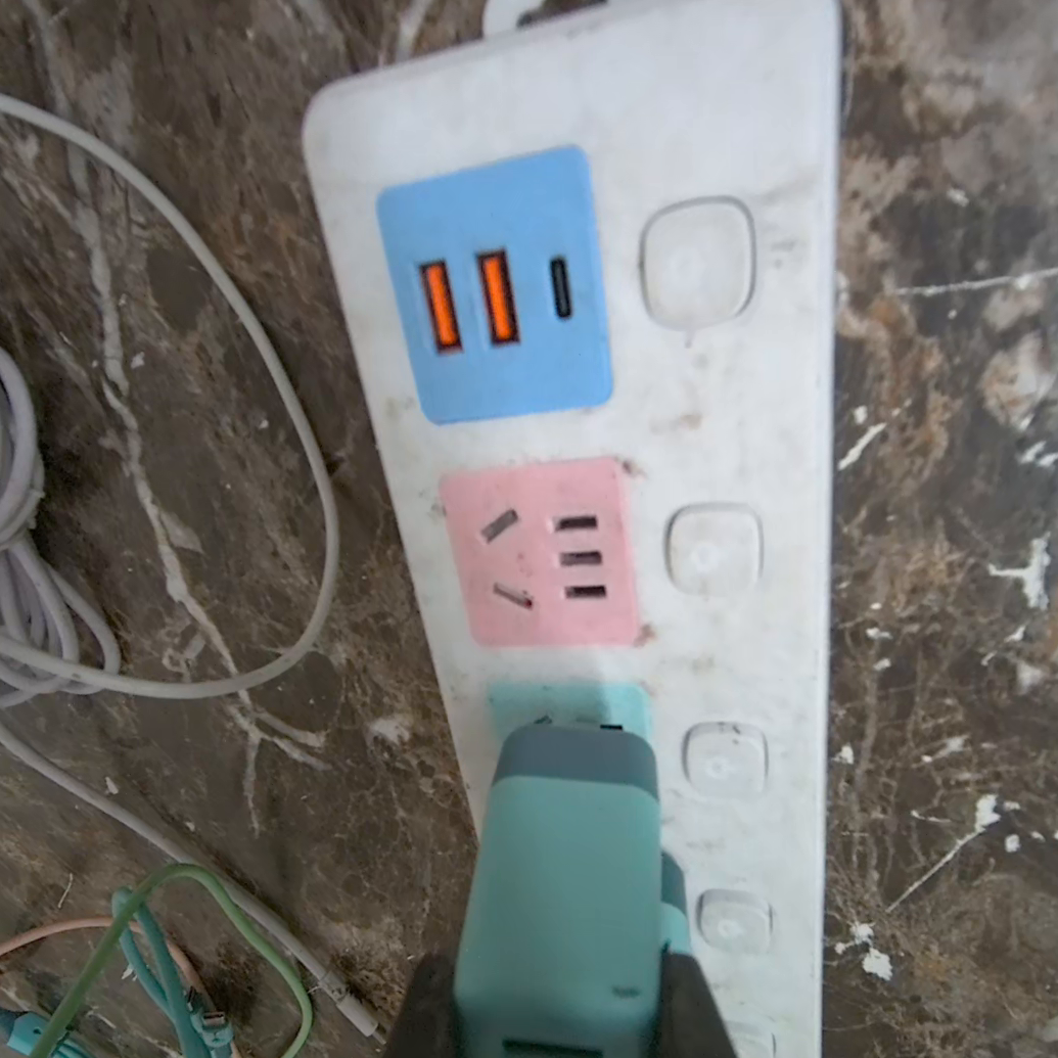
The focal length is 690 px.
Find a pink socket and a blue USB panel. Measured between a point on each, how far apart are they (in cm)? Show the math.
Pink socket: at (544, 552), depth ≈ 12.5 cm
Blue USB panel: at (493, 286), depth ≈ 10.8 cm
Difference across the image ≈ 3.9 cm
Depth difference = 12.5 − 10.8 = 1.7 cm
Total distance = √(difference across the image² + depth difference²) = √(3.9² + 1.7²) = 4.3 cm
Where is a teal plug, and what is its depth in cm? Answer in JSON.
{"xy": [564, 900], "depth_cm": 9.0}
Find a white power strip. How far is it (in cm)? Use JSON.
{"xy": [748, 434], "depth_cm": 10.8}
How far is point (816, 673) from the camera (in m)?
0.123
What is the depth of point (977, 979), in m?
0.183
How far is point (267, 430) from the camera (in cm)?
16.3
